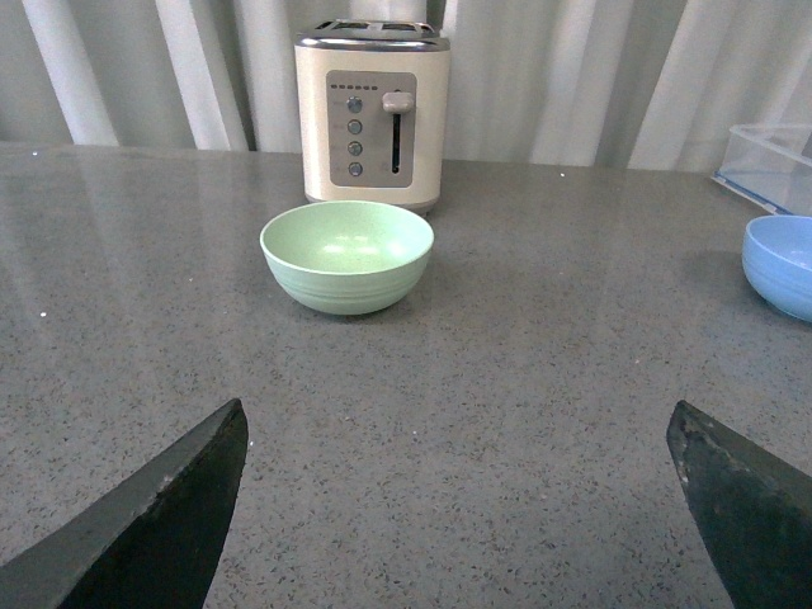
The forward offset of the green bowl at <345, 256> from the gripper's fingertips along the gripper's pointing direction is 14in.
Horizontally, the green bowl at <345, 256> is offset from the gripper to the left.
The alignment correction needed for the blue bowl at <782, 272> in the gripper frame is 12in right and 4in down.
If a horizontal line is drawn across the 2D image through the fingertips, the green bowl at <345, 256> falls above it.
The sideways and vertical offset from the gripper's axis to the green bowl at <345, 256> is 2in left and 5in down.
